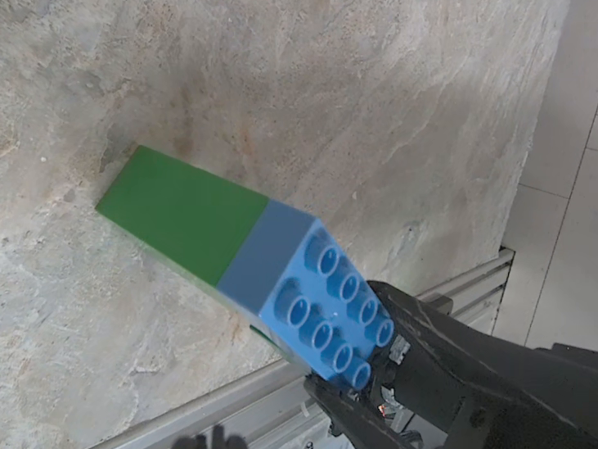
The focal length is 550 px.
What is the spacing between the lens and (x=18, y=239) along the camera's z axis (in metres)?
0.18

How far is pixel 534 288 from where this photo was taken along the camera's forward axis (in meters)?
0.79

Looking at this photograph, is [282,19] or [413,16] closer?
[282,19]

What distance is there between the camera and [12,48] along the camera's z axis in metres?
0.16

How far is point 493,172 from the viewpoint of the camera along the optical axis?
2.016 ft

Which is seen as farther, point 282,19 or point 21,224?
point 282,19

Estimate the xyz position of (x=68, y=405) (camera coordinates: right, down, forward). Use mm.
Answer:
(-100, 72, 233)

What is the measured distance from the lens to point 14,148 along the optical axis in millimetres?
170

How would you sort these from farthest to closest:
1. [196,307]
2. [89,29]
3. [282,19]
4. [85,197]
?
1. [196,307]
2. [282,19]
3. [85,197]
4. [89,29]

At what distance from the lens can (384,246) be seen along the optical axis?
44.2cm

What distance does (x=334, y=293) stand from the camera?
174mm

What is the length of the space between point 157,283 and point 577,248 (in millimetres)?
645

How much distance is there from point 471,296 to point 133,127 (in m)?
0.56

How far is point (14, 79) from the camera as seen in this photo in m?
0.16

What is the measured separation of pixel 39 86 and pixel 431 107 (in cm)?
32.3

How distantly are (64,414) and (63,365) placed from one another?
0.079ft

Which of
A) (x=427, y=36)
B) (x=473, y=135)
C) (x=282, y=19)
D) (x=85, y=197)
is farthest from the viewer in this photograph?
(x=473, y=135)

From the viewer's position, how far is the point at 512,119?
0.61 metres

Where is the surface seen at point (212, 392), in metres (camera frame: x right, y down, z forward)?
(-0.052, 0.088, 0.322)

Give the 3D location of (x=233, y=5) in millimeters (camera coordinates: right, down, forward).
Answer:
(-29, -89, 227)

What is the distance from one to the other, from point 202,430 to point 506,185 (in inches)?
18.63

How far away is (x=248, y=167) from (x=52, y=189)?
109 mm

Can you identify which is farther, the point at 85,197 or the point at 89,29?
the point at 85,197
